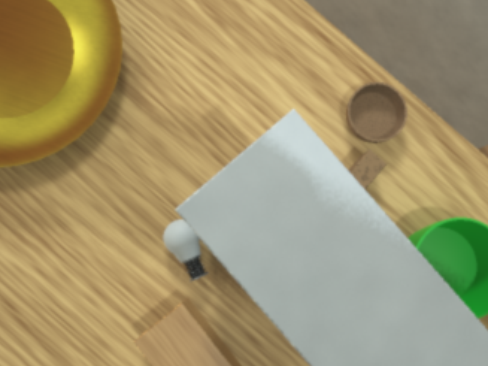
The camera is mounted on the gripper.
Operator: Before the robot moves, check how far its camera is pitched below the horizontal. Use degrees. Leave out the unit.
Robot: 83
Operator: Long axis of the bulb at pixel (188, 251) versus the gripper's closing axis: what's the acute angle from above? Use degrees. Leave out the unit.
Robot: 66
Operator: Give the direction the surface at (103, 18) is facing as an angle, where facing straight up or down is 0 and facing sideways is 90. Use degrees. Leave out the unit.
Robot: 13
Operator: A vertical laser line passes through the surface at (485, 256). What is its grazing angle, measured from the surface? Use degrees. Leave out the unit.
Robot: 7
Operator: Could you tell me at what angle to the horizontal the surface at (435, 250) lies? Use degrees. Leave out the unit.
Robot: 0
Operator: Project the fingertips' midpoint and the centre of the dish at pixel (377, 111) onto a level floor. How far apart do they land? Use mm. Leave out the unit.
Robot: 181
